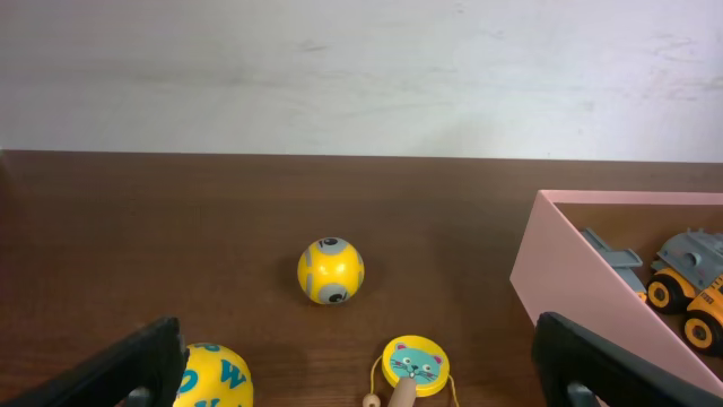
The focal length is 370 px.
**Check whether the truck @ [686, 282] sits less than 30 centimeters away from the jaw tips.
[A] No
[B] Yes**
[A] No

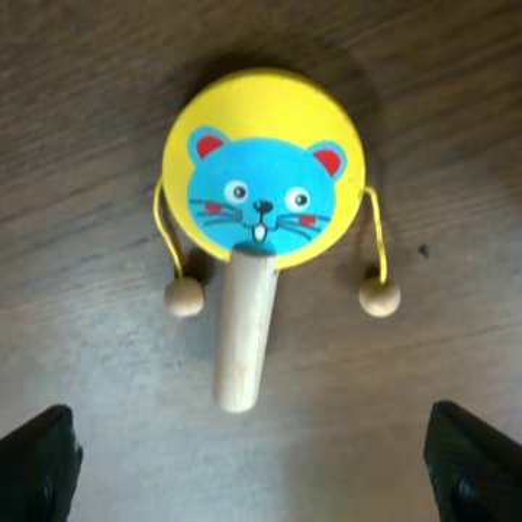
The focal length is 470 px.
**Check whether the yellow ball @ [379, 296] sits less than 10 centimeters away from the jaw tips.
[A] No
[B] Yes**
[B] Yes

